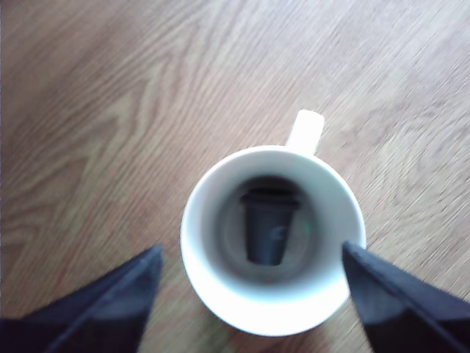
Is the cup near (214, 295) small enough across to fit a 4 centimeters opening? No
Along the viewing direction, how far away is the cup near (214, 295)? Roughly 15.0 centimeters
